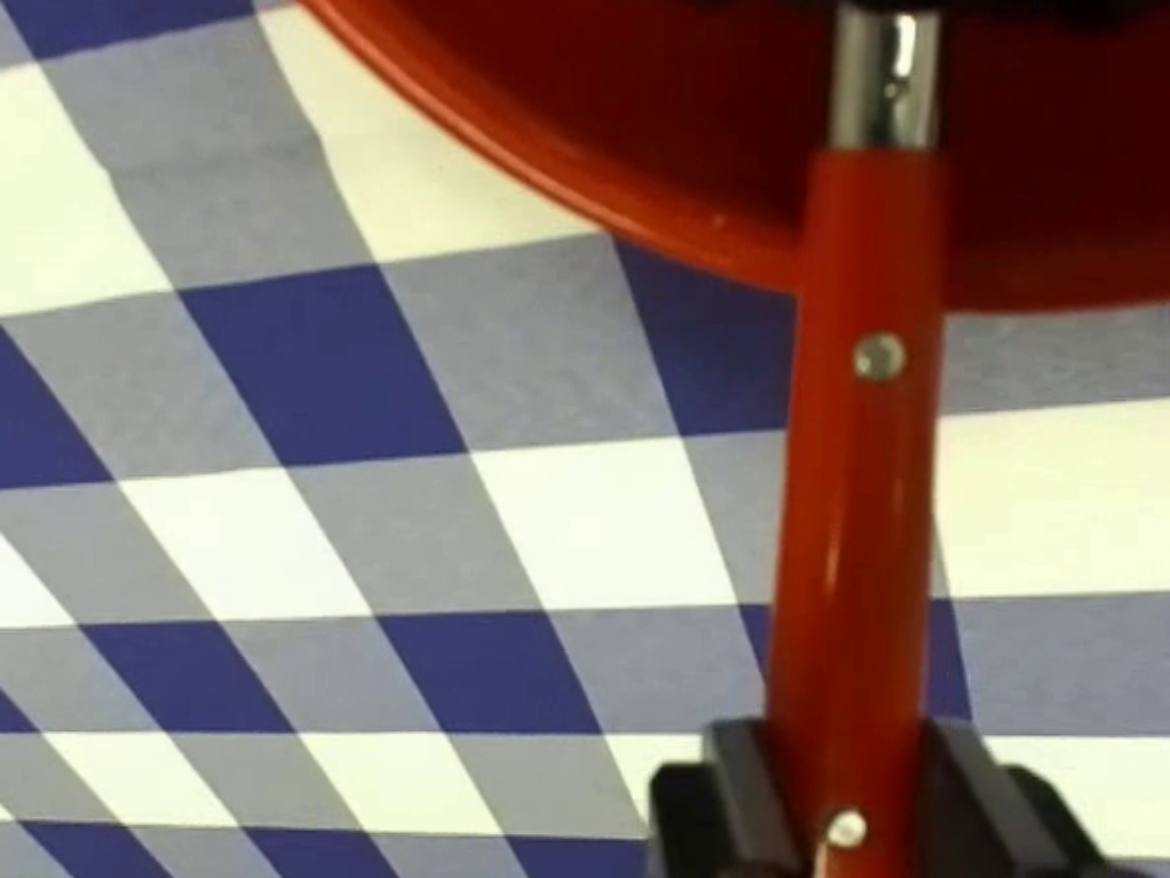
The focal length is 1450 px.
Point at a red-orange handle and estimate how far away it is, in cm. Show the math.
Position in the image: (872, 267)
Endpoints: (782, 540), (930, 548)
Apparent span = √((930 - 782)² + (548 - 540)²) = 148 px
Physical span ≈ 1.6 cm
Distance = focal length · physical span / apparent span = 1450 · 1.6 / 148 = 15.7 cm
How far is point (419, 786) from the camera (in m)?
0.373
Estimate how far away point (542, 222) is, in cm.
22.6
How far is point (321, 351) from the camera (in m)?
0.260
